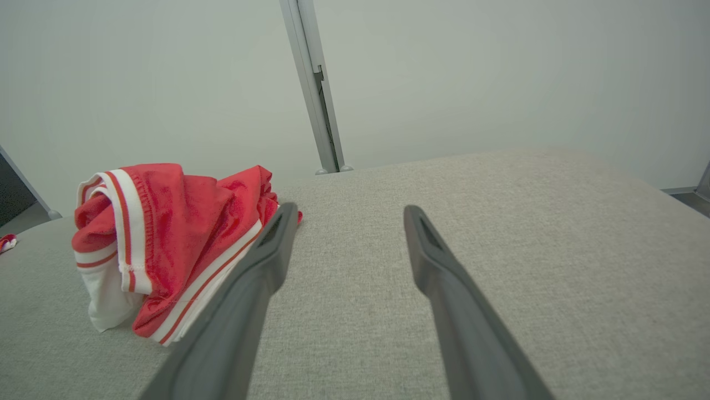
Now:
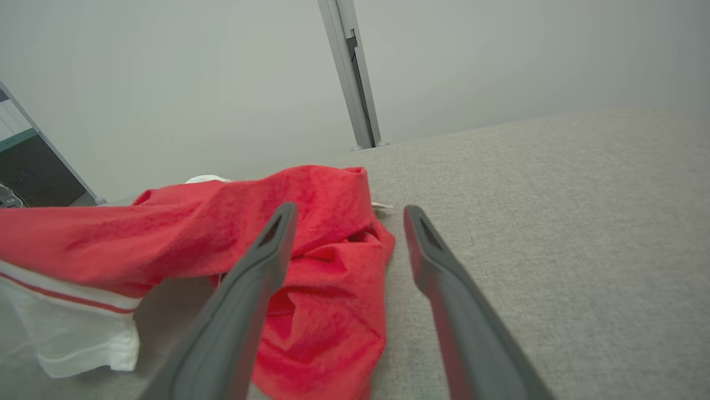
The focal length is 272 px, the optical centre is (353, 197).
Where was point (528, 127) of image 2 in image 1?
[461, 162]
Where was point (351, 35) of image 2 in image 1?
[319, 70]
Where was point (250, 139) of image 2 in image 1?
[218, 158]
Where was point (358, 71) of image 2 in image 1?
[324, 102]
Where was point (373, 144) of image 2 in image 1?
[337, 168]
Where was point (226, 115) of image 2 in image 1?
[194, 134]
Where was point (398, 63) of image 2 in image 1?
[360, 97]
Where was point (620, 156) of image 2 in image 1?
[525, 190]
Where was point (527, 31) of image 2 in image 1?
[470, 78]
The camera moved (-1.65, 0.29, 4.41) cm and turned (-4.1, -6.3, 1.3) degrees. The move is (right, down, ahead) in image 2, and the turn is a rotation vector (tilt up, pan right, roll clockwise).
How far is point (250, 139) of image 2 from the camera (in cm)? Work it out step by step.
Match in image 1: (218, 158)
Lens distortion: small
With the camera's turn undone = (218, 158) rotated by (4.1, 6.3, -1.3) degrees = (251, 143)
Shift in y = 143 - 139 = 4 px, too small to triangulate
Depth ≈ 73.3 cm
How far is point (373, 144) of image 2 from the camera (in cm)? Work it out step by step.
Match in image 1: (337, 168)
Lens distortion: small
With the camera's turn undone = (337, 168) rotated by (4.1, 6.3, -1.3) degrees = (366, 148)
Shift in x = 366 - 373 = -7 px, too small to triangulate
Depth ≈ 71.2 cm
